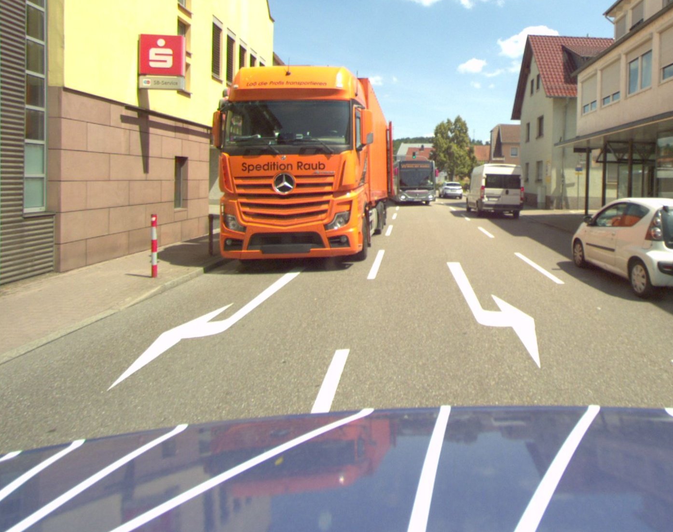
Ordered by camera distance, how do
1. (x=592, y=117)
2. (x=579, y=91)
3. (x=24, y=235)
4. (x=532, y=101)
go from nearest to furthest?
1. (x=24, y=235)
2. (x=592, y=117)
3. (x=579, y=91)
4. (x=532, y=101)

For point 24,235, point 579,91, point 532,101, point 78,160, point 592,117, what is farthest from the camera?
point 532,101

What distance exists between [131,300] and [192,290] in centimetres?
98

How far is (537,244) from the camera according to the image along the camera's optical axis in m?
11.8

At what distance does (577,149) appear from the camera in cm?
1818

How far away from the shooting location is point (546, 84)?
72.8 feet

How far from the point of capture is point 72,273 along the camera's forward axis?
28.6 ft

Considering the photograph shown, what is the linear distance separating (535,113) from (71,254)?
26.8m

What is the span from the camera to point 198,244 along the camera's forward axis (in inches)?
498

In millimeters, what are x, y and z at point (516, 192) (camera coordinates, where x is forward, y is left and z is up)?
(17877, -7940, 3080)

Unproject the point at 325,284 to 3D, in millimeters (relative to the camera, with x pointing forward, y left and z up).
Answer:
(7923, 89, -287)

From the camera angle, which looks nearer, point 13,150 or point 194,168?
point 13,150

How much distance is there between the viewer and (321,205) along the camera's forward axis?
7.92 m

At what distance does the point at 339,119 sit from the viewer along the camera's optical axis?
931 centimetres

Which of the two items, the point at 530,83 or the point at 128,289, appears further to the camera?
the point at 530,83

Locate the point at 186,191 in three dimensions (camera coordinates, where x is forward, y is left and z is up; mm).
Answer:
(12164, 3558, 1929)

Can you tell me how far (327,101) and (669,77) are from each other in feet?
34.9

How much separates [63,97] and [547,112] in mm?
23906

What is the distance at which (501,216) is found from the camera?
1900 centimetres

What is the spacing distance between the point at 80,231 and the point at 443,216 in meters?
15.2

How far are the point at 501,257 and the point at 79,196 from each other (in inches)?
318

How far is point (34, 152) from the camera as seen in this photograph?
7888mm
